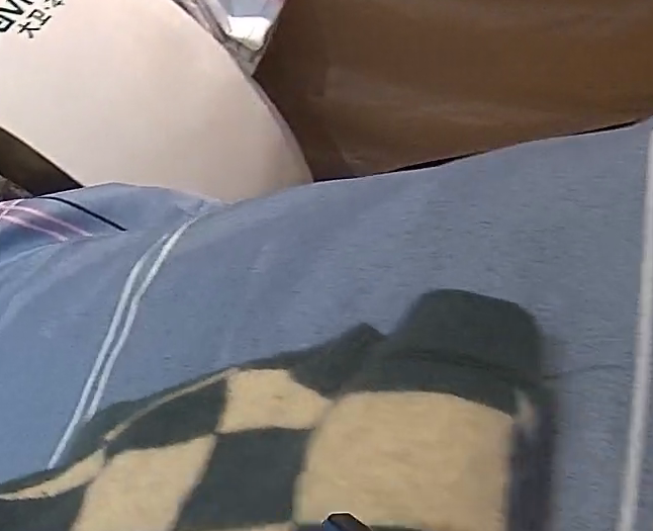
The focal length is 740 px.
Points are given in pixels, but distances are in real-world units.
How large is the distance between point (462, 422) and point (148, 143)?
28.64 inches

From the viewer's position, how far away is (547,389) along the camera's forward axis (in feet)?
0.827

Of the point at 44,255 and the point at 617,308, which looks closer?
the point at 617,308

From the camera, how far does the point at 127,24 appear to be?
90.8cm

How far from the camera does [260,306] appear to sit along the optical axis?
388 mm

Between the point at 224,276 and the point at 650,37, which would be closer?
the point at 224,276

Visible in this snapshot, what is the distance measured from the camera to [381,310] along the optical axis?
336 mm

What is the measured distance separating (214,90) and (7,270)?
0.466m

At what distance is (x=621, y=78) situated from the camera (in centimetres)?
96.1

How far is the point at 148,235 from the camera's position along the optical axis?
0.504 m

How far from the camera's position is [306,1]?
1.055 meters

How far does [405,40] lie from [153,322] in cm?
73.7

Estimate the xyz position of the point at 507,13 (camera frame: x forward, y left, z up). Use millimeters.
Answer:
(953, -253, 333)

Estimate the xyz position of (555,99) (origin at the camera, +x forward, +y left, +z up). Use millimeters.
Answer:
(1028, -333, 236)

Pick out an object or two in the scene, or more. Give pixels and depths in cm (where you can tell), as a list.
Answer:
- white machine [47,64]: 80.3 cm
- solid dark teal band [471,337]

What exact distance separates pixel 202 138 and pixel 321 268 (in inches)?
23.56

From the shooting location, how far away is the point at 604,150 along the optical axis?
0.321 meters

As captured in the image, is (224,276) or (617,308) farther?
(224,276)
